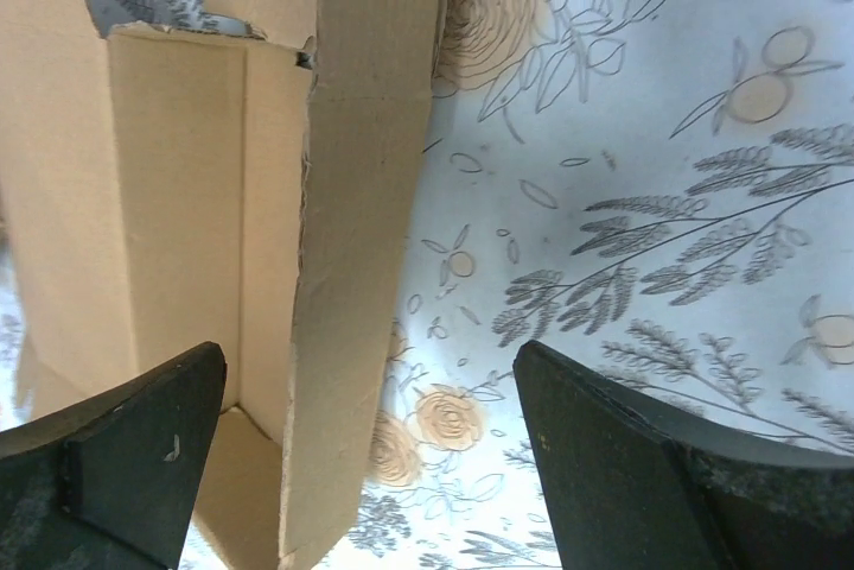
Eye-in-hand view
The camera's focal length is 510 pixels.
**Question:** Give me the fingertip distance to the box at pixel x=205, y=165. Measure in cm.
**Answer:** approx. 10.4 centimeters

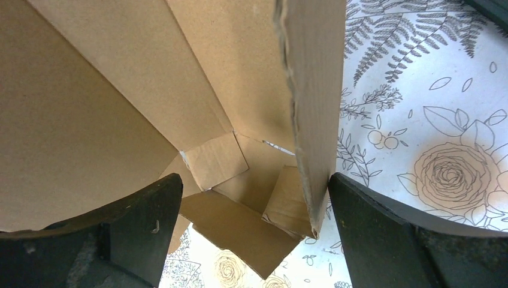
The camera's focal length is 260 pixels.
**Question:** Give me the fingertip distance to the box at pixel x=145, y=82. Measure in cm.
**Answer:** approx. 8.2 centimeters

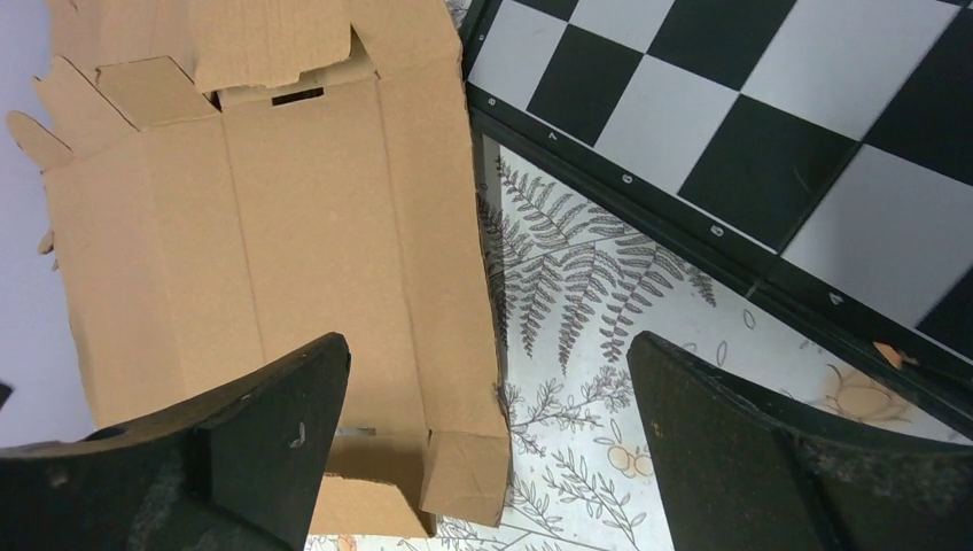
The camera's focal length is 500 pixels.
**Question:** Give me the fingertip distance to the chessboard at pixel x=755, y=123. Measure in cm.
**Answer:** approx. 10.4 centimeters

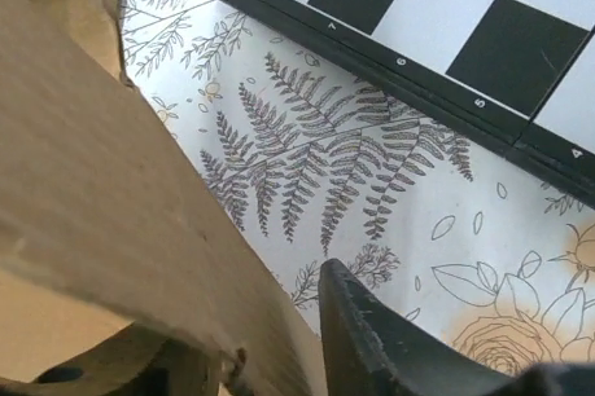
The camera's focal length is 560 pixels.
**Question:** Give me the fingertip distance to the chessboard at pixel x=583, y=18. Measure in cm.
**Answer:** approx. 14.2 centimeters

